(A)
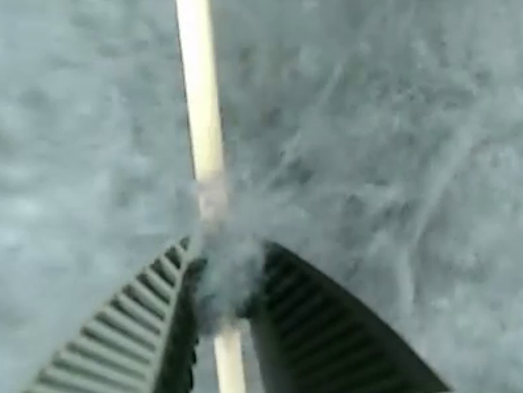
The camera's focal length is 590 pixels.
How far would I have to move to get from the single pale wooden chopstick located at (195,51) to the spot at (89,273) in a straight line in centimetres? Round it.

6

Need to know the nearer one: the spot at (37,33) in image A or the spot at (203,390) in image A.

spot at (37,33) in image A

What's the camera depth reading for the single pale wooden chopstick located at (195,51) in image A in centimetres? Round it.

12

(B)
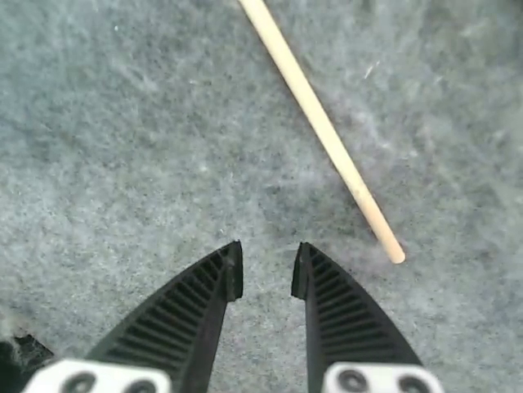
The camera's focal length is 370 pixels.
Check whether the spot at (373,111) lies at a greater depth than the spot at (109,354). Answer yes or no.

Yes

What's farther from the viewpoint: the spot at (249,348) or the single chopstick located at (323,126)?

spot at (249,348)

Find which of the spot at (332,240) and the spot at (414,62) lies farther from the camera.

spot at (332,240)

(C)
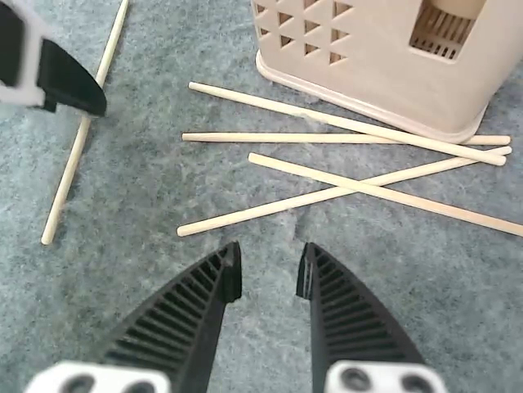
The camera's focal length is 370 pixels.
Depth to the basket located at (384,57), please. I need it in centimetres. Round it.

18

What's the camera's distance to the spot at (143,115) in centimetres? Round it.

24

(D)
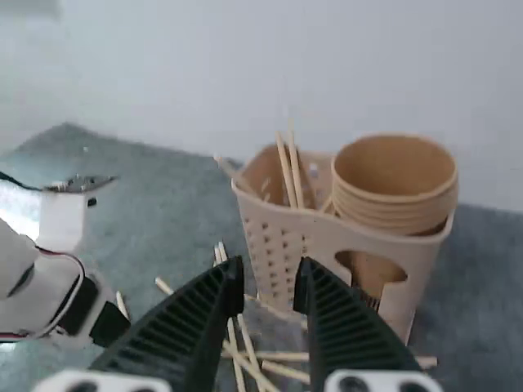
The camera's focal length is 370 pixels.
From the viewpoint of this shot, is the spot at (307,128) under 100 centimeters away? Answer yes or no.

Yes

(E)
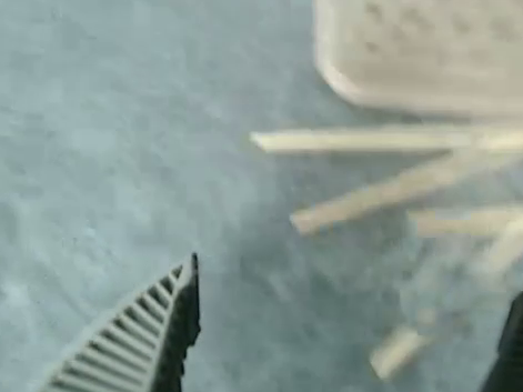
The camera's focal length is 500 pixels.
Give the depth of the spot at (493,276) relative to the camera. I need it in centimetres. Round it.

19

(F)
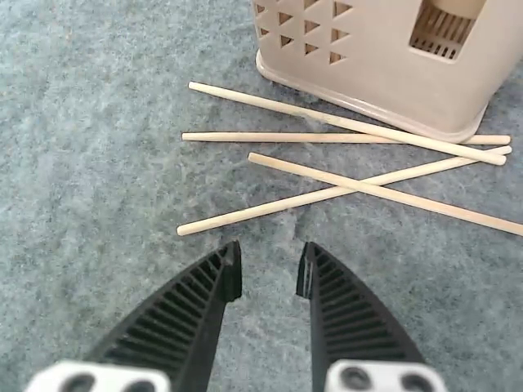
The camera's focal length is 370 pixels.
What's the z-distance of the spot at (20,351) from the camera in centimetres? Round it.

19

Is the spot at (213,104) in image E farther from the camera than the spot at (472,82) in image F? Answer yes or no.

Yes

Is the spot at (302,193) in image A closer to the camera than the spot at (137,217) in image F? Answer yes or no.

Yes

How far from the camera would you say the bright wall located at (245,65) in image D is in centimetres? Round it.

47

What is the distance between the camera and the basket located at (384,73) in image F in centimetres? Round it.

19

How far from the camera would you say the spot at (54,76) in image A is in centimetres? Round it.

12

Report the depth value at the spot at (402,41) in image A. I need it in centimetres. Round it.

12

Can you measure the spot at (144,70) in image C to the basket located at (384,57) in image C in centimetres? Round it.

16

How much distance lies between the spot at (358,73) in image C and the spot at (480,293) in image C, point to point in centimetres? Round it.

13

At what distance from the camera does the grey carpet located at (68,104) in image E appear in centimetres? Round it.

20

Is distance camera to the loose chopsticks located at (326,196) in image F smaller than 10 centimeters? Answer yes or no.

No

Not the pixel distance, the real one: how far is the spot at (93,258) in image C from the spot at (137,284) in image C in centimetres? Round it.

3

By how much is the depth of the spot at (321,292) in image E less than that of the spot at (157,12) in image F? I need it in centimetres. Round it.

9

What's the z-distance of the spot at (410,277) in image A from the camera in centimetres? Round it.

14

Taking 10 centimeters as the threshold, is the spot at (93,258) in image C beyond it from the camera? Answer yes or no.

Yes

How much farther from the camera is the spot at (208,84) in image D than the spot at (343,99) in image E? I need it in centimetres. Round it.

30

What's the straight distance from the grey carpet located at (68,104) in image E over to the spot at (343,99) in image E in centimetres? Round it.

11

